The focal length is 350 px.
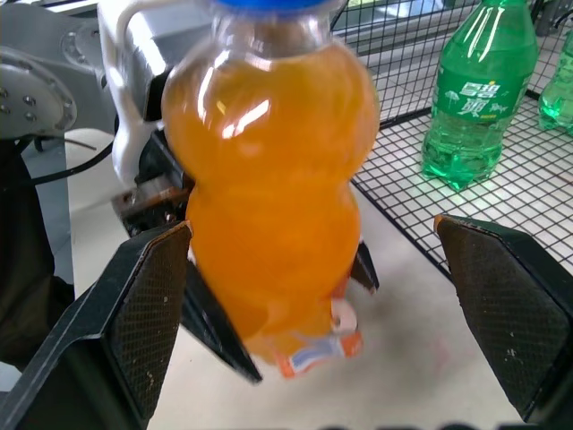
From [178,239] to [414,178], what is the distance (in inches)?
10.56

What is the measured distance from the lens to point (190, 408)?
0.180 m

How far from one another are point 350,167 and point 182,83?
51 millimetres

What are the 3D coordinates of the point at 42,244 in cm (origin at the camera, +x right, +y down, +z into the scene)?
(-43.1, 5.5, 63.0)

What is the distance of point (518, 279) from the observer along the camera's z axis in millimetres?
68

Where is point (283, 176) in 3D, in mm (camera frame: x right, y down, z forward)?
(0, -10, 90)

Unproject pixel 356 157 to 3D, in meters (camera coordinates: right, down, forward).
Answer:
(0.020, -0.015, 0.096)

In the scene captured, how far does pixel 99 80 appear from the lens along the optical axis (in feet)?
0.584

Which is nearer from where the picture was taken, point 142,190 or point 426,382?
point 142,190

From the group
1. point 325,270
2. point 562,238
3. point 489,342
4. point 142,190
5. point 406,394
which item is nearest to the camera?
point 489,342

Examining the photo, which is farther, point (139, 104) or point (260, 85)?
point (139, 104)

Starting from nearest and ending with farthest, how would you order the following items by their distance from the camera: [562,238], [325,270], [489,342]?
[489,342] → [325,270] → [562,238]

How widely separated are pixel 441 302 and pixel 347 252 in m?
0.135

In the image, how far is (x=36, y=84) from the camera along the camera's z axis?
0.181m

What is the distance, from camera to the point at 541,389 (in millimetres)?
63

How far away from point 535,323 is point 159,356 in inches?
2.91

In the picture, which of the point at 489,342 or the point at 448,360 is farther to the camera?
the point at 448,360

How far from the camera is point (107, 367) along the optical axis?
58 millimetres

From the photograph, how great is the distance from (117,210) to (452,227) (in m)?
0.116

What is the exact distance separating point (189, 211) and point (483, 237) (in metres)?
0.088

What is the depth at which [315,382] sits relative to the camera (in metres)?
0.188

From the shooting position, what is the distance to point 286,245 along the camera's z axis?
0.104 metres

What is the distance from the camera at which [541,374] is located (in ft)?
0.205
